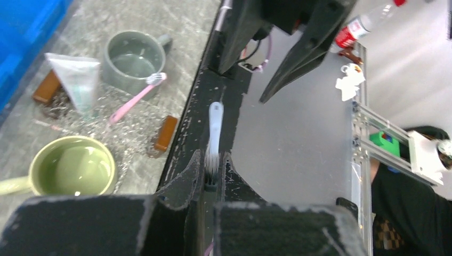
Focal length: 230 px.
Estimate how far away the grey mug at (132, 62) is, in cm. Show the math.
Real span ≈ 10.4 cm
Endpoints: (122, 89), (143, 33)
Apparent span = √((143 − 122)² + (89 − 33)²) = 60 px
Distance from the camera = focal length × real span / apparent span = 230 × 10.4 / 60 = 39.9 cm
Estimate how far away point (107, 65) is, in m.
0.350
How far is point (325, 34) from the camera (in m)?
0.180
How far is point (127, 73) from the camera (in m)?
0.432
